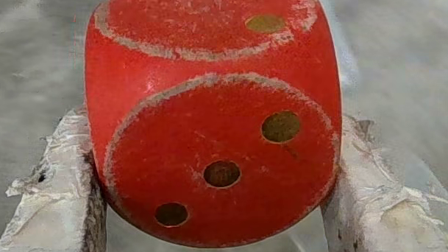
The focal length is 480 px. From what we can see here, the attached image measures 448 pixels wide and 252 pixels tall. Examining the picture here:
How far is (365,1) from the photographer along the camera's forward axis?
70.7 cm

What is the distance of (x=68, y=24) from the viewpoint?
26.99 inches

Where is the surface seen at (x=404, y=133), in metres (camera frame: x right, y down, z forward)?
(0.237, 0.010, 0.659)

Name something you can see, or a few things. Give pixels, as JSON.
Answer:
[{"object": "red die", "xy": [215, 102]}]

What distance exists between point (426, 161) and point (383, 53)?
0.521 feet

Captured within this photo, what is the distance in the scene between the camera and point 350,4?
2.314 feet

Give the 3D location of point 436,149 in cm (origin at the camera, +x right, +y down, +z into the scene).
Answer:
(27.7, 3.2, 65.6)

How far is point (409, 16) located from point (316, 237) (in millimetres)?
340

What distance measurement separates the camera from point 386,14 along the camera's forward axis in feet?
2.306

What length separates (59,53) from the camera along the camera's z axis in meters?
0.674

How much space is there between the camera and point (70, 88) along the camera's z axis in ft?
2.166

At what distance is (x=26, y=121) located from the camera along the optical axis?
647 millimetres

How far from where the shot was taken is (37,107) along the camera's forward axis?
0.653 meters

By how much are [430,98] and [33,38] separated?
0.568 m
